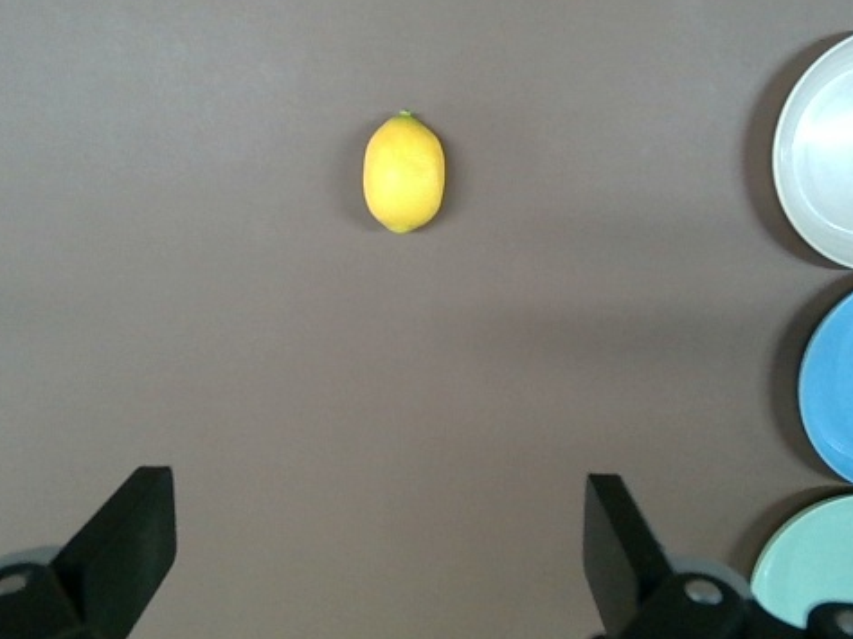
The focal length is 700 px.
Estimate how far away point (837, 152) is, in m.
0.567
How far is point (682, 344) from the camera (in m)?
0.597
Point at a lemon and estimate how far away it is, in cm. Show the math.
Location: (405, 153)
Endpoints: (404, 110), (404, 231)
Size in pixels = 231 - 110 = 121 px
Real size ~ 9.2 cm
Depth = focal length * real size / size in pixels = 700 * 9.2 / 121 = 53.2 cm
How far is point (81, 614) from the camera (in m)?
0.113
